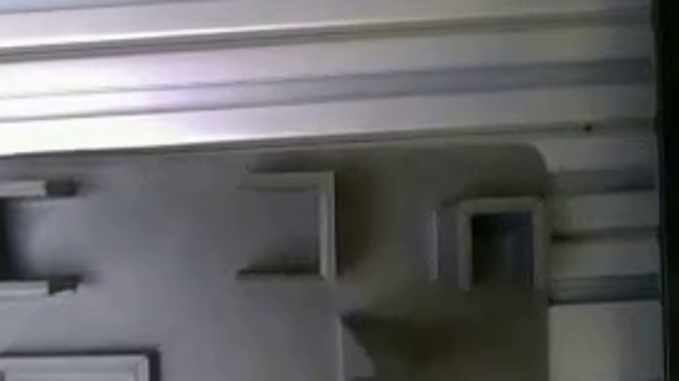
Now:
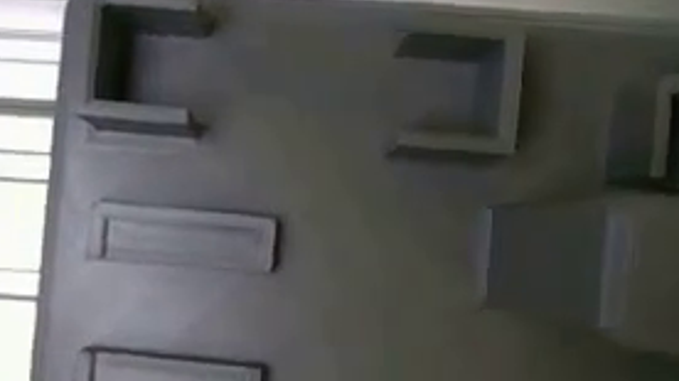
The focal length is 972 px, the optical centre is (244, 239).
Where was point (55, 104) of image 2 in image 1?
out of view
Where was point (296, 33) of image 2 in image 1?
[150, 183]
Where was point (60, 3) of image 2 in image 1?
out of view
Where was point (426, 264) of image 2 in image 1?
[290, 374]
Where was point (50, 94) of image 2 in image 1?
out of view
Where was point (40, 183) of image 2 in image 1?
out of view
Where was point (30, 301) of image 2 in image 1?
out of view
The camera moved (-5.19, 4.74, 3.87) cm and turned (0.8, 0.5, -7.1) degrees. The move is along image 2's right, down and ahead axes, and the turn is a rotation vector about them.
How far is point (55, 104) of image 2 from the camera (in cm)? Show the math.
In image 1: out of view, so can't triangulate
Estimated depth: about 32.4 cm
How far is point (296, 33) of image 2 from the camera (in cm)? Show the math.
In image 1: (150, 183)
Lens distortion: small
With the camera's turn undone = (150, 183) rotated by (-0.8, -0.5, 7.1) degrees = (148, 185)
Shift in y = 185 - 33 = 152 px
Pixels from centre = 185 - 239 = -54 px
Depth = (focal length * move down - pixels from centre * move ahead) / shift = (972 * 4.74 - (-54) * 3.87) / 152 = (4607.28 - (-208.98)) / 152 = 4816.26 / 152 = 31.7 cm
